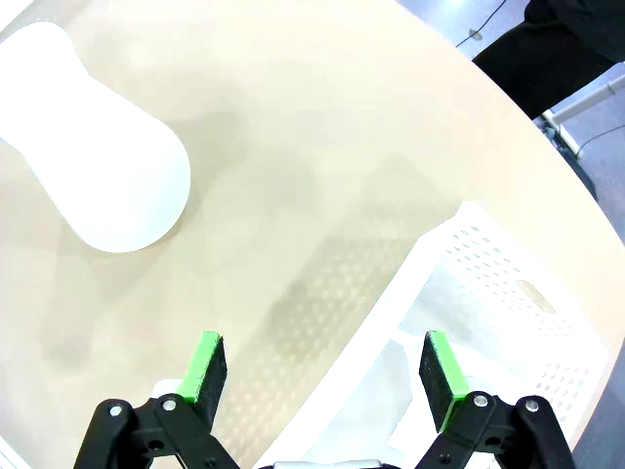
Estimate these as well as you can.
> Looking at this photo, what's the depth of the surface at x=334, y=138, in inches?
The image puts the surface at x=334, y=138 at a depth of 11.1 inches.
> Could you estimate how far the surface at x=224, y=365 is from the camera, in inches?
The surface at x=224, y=365 lies at roughly 5.5 inches from the camera.
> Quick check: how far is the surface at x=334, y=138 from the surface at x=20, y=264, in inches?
The estimated distance from the surface at x=20, y=264 to the surface at x=334, y=138 is 11.3 inches.
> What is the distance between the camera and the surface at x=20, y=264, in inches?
The image puts the surface at x=20, y=264 at a depth of 8.8 inches.
